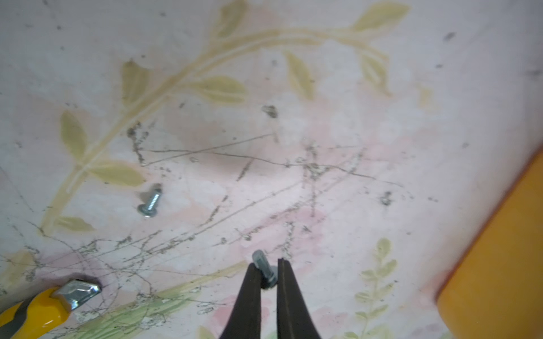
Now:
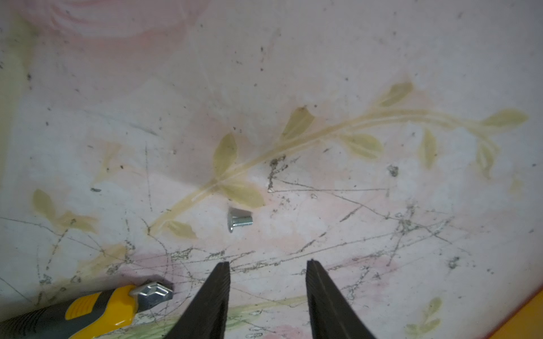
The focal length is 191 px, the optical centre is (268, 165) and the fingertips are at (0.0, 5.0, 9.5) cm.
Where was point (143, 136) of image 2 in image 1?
out of view
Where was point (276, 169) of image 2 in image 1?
[137, 139]
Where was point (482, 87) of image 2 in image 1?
out of view
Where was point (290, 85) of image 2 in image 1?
[102, 38]
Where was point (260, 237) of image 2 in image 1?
[159, 214]
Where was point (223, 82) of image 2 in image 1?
[25, 53]
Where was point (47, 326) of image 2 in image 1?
out of view
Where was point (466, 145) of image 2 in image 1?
[345, 60]
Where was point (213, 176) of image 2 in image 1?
[75, 162]
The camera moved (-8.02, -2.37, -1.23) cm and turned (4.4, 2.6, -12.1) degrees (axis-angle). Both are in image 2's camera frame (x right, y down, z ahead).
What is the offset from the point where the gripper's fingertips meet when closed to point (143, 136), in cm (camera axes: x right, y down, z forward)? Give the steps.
In image 1: out of view, so can't triangulate
Depth by eye ≈ 10.6 cm
Right of the camera = (x − centre x) × depth / focal length = (143 − 268) × 10.6 / 191 = -6.9 cm
Down from the camera = (y − centre y) × depth / focal length = (136 − 165) × 10.6 / 191 = -1.6 cm
Offset = (right, down, depth) − fingertips = (-6.9, -1.6, 10.6) − (0.0, 5.0, 9.5) = (-6.9, -6.6, 1.1) cm
Would closing now pinch that exact spot? no
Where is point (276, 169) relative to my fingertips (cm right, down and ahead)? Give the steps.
In image 1: (137, 139)
Lens distortion: small
Corrected for the turn = (137, 139) rotated by (-4.4, -2.6, 12.1) degrees = (133, 125)
Shift in x = 133 − 276 = -143 px
Pixels from centre = 133 − 268 = -135 px
Depth = (focal length × move right − pixels from centre × move ahead) / shift = (191 × (-8.02) − (-135) × (-1.23)) / (-143) = (-1531.82 − 166.05) / (-143) = -1697.87 / (-143) = 11.9 cm
Right of the camera = (x − centre x) × depth / focal length = (276 − 268) × 11.9 / 191 = 0.5 cm
Down from the camera = (y − centre y) × depth / focal length = (169 − 165) × 11.9 / 191 = 0.2 cm
Offset = (right, down, depth) − fingertips = (0.5, 0.2, 11.9) − (0.0, 5.0, 9.5) = (0.5, -4.8, 2.4) cm
Would closing now pinch that exact spot? no
